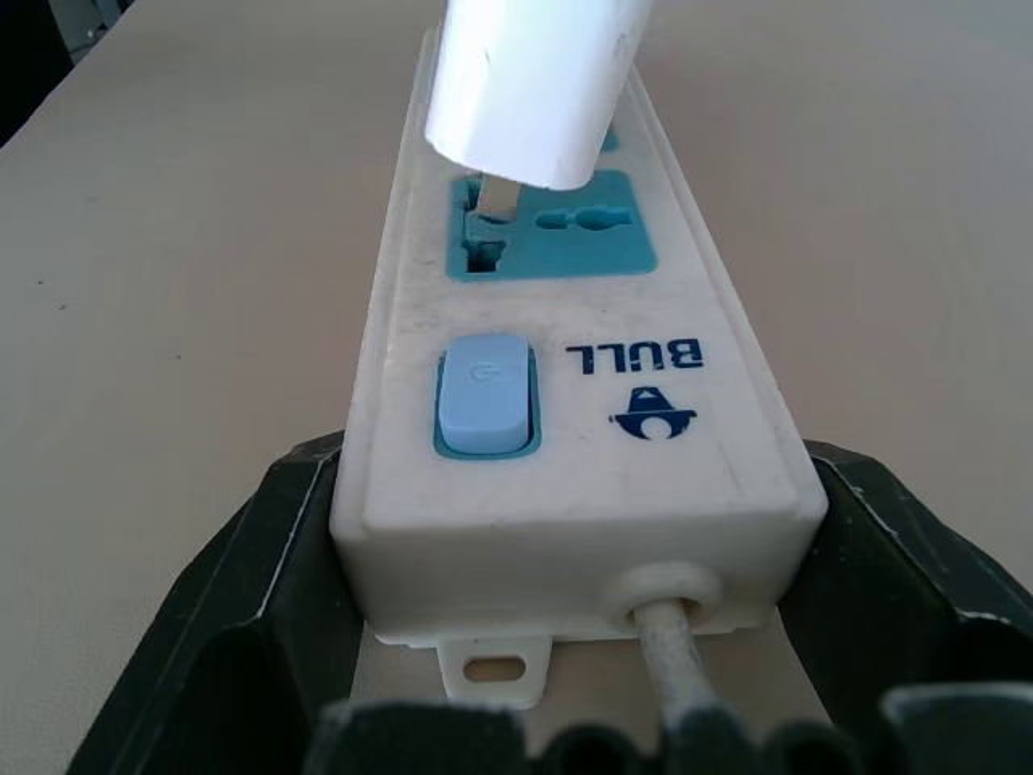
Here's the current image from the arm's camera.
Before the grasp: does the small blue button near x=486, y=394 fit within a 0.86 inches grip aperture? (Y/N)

Y

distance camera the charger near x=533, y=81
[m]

About 0.075 meters from the camera.

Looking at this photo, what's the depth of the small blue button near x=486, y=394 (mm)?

I'd estimate 76 millimeters.

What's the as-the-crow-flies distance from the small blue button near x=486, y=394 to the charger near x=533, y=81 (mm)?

I'd say 38 millimeters.

